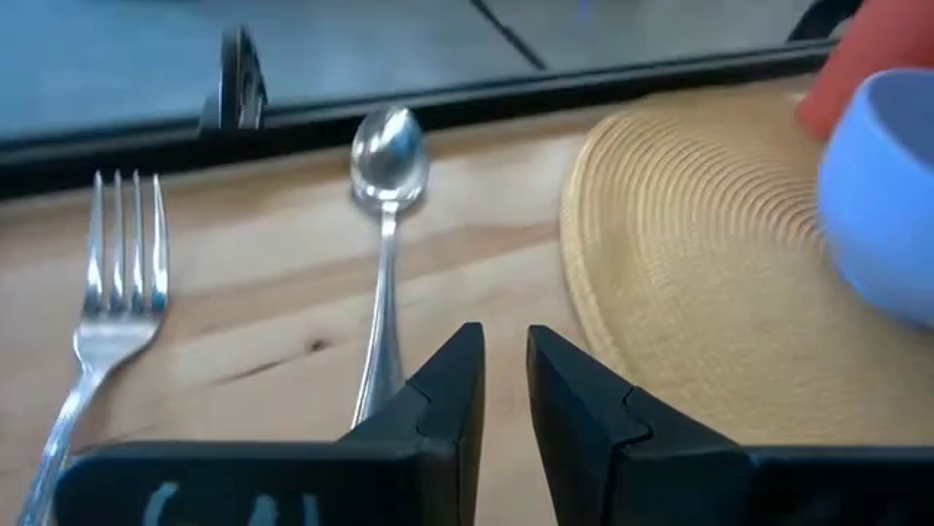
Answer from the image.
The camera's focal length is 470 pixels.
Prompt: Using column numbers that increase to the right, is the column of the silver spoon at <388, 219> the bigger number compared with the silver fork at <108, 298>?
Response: yes

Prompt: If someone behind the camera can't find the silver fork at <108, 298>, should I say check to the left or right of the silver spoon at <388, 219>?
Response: left

